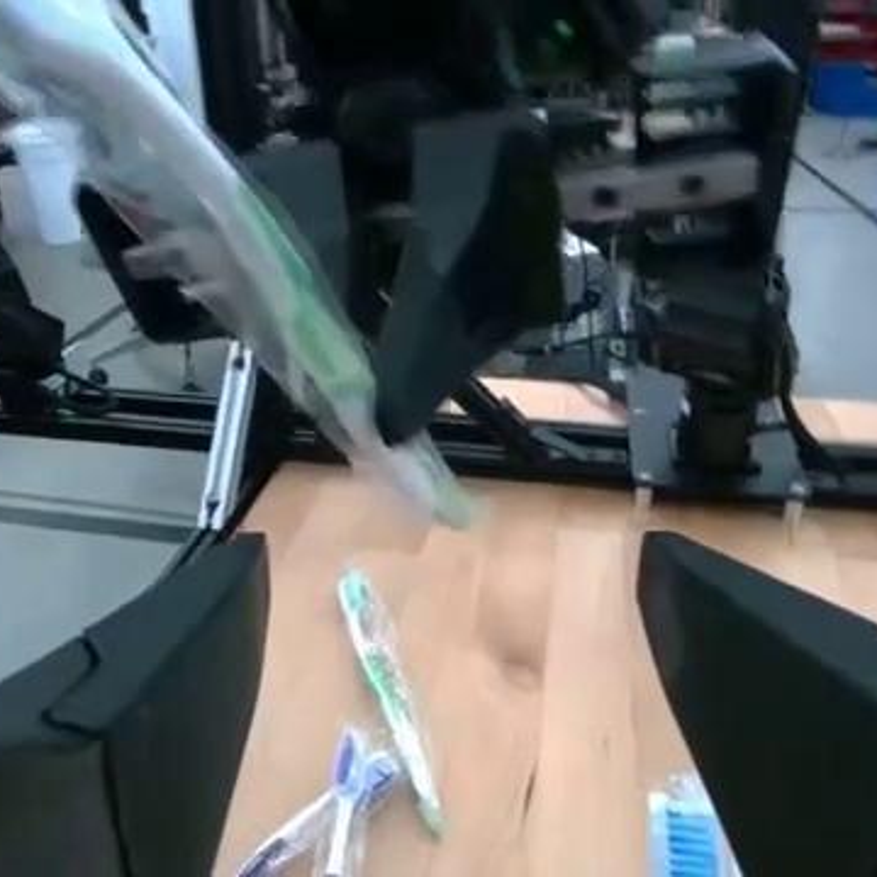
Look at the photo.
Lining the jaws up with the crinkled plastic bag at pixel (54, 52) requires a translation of 5.1 centimetres to the left and 6.5 centimetres up.
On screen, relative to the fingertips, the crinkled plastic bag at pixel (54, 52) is higher.
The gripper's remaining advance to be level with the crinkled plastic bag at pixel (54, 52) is 1.0 centimetres.
